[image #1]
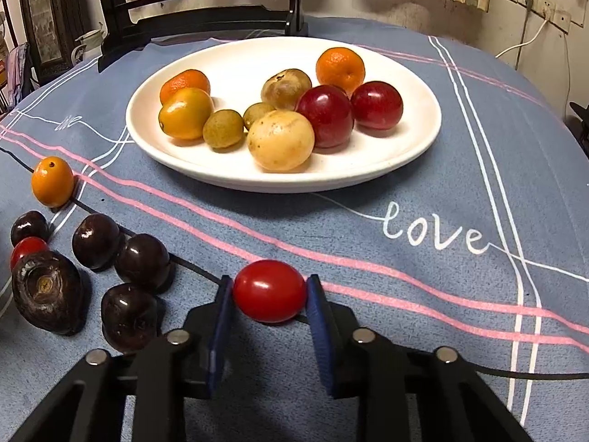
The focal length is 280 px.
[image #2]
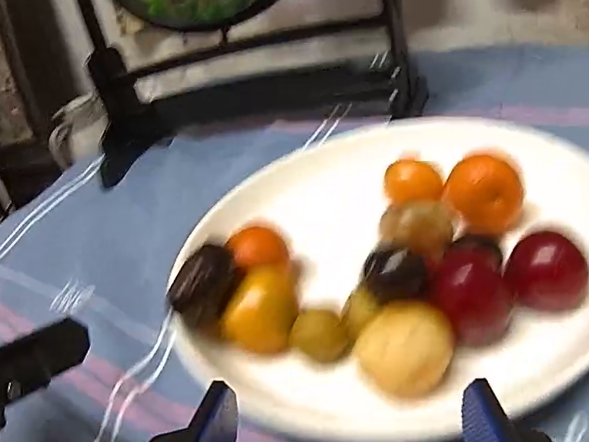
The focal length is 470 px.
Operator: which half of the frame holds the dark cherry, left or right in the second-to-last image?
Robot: left
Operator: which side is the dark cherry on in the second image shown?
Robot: right
